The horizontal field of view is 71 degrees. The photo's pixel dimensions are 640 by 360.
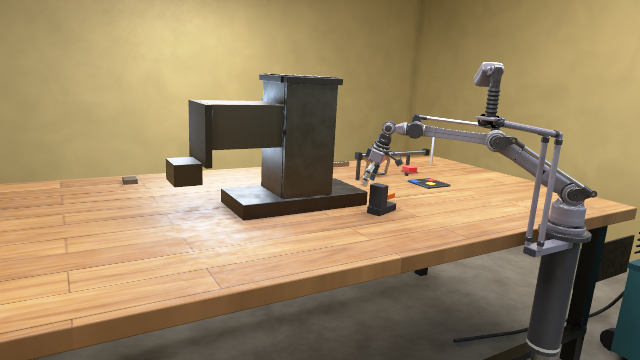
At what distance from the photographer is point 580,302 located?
7.351 feet

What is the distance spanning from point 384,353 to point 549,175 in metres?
1.358

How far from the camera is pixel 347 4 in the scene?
196.72 inches

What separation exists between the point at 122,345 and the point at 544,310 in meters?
1.975

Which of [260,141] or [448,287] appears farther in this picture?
[448,287]

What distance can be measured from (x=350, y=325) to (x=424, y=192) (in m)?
0.929

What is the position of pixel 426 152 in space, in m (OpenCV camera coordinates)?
(0.610, -0.157, 2.558)

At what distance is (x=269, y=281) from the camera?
1.182 meters

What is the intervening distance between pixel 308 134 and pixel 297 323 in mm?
1310

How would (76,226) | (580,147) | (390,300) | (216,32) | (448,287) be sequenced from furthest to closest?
(216,32) > (580,147) > (448,287) > (390,300) > (76,226)

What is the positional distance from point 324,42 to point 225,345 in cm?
359.7

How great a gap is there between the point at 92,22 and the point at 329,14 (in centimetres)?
237.2

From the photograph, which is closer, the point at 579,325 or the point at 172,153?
the point at 579,325

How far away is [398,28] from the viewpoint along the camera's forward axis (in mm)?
5420

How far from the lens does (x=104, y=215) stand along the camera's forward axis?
1.622m

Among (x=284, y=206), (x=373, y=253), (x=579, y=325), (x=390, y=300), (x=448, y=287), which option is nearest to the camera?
(x=373, y=253)

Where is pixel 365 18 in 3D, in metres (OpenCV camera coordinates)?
(0.525, -1.864, 5.155)

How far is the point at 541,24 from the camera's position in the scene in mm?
4188

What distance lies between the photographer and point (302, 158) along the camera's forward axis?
1728mm

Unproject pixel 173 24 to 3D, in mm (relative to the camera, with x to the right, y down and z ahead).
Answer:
(-1356, -1439, 4134)

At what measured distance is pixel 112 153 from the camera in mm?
4121

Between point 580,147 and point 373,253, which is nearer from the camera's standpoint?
point 373,253

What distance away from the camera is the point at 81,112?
12.858 feet
